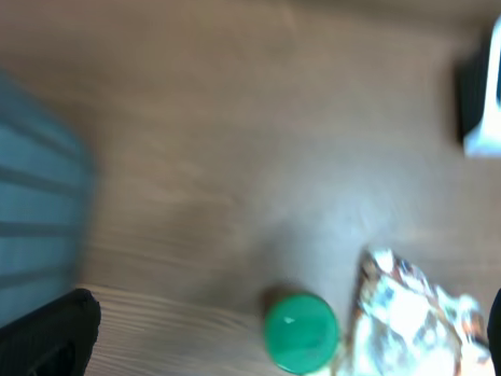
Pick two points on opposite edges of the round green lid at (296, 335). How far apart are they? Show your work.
Real size ≈ 6.3 cm
Edge pixels: (268, 350), (334, 317)
Size in pixels = √((334 − 268)² + (350 − 317)²) = 74 px
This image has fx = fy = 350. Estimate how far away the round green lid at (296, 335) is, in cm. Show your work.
Distance from the camera = focal length × real size ÷ size in pixels = 350 × 6.3 ÷ 74 = 29.8 cm
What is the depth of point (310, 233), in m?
0.387
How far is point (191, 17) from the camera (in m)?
0.418
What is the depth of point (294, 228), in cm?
38.8
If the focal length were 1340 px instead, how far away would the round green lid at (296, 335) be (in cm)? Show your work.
Distance from the camera = focal length × real size ÷ size in pixels = 1340 × 6.3 ÷ 74 = 114.1 cm
